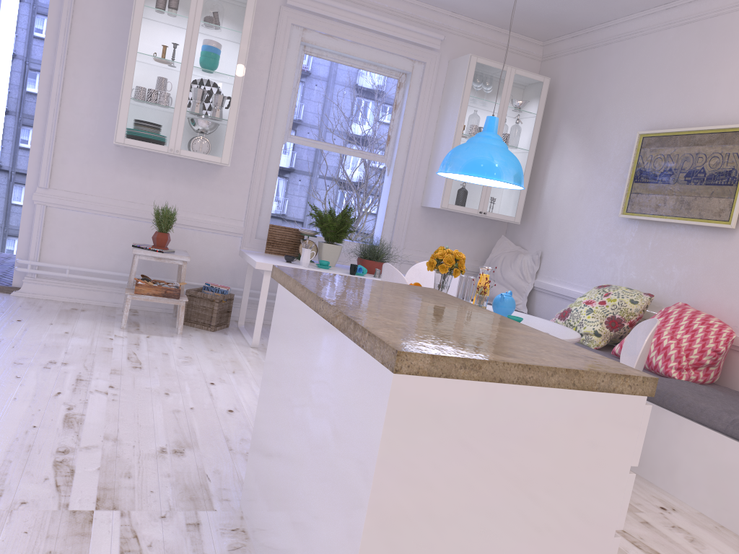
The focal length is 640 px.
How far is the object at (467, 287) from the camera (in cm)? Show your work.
Opposite edges: (469, 276), (465, 301)
True span: about 15.7 cm
Span in pixels = sqrt((469 - 465)^2 + (301 - 276)^2) = 25 px
Distance = focal length * true span / span in pixels = 640 * 15.7 / 25 = 401.9 cm
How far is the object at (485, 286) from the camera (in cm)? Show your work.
Opposite edges: (488, 266), (479, 306)
True span: about 23.8 cm
Span in pixels = sqrt((488 - 479)^2 + (306 - 266)^2) = 41 px
Distance = focal length * true span / span in pixels = 640 * 23.8 / 41 = 371.5 cm
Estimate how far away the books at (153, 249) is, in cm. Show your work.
Opposite edges: (131, 245), (174, 252)
True span: about 31.5 cm
Span in pixels = sqrt((174 - 131)^2 + (252 - 245)^2) = 44 px
Distance = focal length * true span / span in pixels = 640 * 31.5 / 44 = 458.2 cm
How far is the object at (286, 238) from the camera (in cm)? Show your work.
Opposite edges: (267, 238), (300, 244)
True span: about 27.6 cm
Span in pixels = sqrt((300 - 267)^2 + (244 - 238)^2) = 34 px
Distance = focal length * true span / span in pixels = 640 * 27.6 / 34 = 519.5 cm
